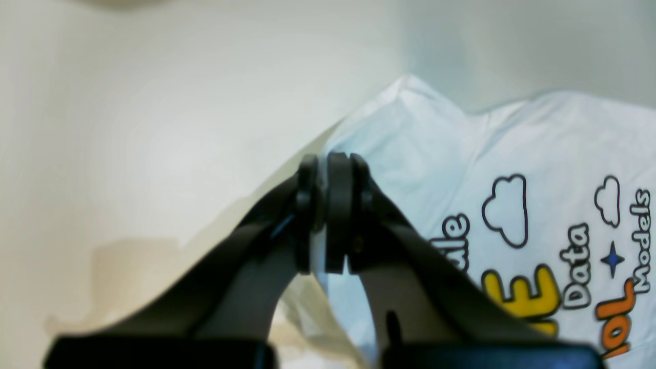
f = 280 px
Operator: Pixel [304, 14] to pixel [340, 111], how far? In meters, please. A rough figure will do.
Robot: About 0.08 m.
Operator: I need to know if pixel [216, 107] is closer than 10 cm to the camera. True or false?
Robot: false
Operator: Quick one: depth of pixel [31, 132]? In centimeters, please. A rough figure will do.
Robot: Estimated at 18 cm.
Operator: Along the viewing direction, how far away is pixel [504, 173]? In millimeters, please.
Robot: Maybe 232 mm.
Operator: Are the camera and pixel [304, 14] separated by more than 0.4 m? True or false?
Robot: false
